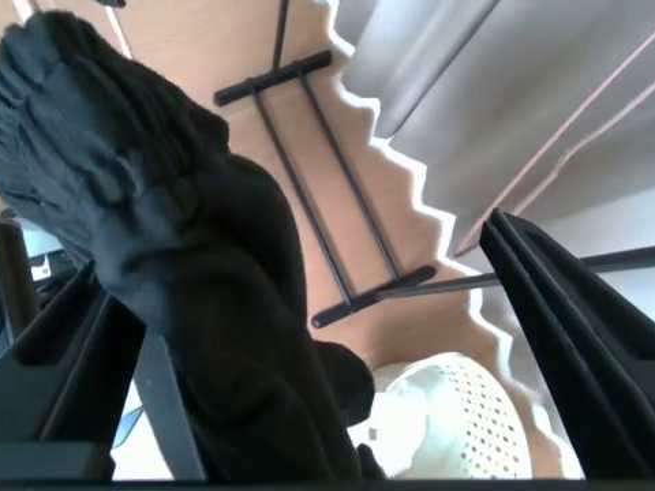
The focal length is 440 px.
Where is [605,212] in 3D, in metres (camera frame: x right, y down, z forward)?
(0.460, -0.055, 0.759)

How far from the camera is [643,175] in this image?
668 millimetres

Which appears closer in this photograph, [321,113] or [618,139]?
[618,139]

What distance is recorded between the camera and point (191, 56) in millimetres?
1326

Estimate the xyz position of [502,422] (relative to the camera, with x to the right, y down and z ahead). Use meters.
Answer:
(0.416, 0.421, 1.071)

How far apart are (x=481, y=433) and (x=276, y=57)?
3.919 ft

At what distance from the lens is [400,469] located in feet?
3.695

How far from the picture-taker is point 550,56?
0.731 meters

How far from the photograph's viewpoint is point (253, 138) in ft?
4.255

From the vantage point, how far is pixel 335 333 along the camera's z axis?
1188 millimetres

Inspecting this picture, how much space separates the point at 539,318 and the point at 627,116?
0.688m

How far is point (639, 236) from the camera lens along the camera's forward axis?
0.712 meters

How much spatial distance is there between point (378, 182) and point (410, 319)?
40.3cm

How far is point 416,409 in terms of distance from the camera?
116.0 centimetres

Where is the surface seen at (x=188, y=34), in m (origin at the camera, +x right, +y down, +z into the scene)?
(-0.429, -0.656, 1.332)

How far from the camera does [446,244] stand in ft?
4.320

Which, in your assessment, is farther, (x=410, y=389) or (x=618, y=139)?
(x=410, y=389)

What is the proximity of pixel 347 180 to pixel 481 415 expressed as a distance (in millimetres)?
710

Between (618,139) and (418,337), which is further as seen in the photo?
(418,337)

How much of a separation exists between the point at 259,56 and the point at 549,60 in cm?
89.9

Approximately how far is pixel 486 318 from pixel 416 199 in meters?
0.386
